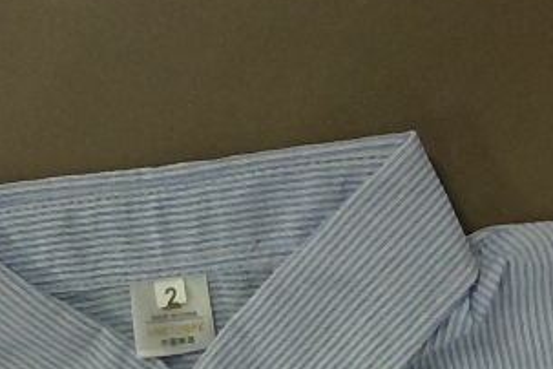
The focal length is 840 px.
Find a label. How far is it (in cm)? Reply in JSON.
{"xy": [170, 305], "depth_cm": 27.1}
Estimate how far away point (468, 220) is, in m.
0.268
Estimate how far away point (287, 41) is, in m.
0.271
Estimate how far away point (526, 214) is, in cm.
26.6
